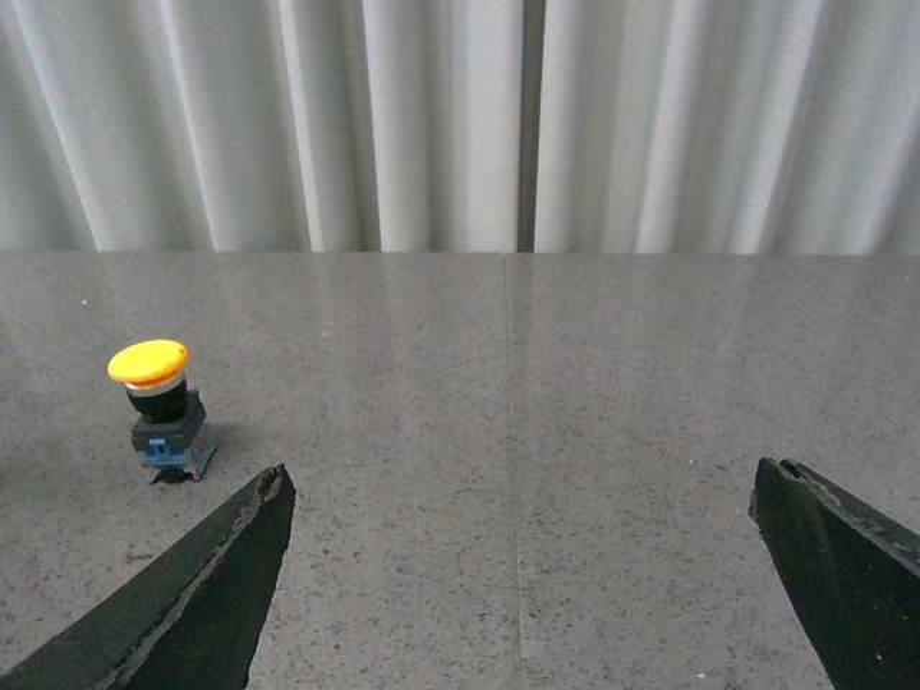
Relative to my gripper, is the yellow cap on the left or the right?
Relative to the gripper, the yellow cap is on the left.
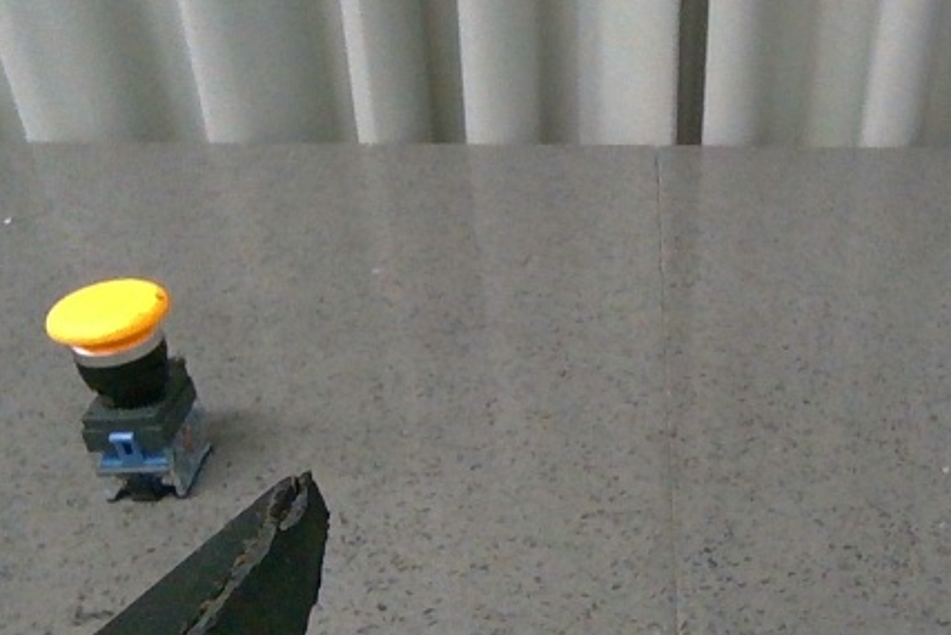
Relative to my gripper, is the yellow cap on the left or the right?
Relative to the gripper, the yellow cap is on the left.
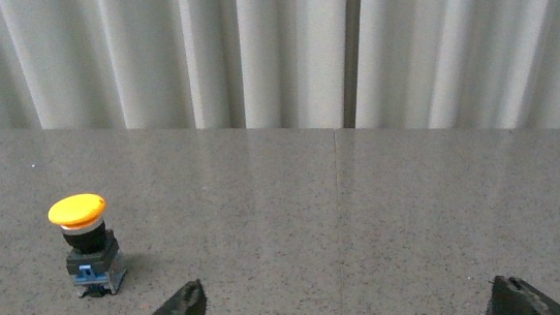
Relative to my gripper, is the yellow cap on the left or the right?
Relative to the gripper, the yellow cap is on the left.
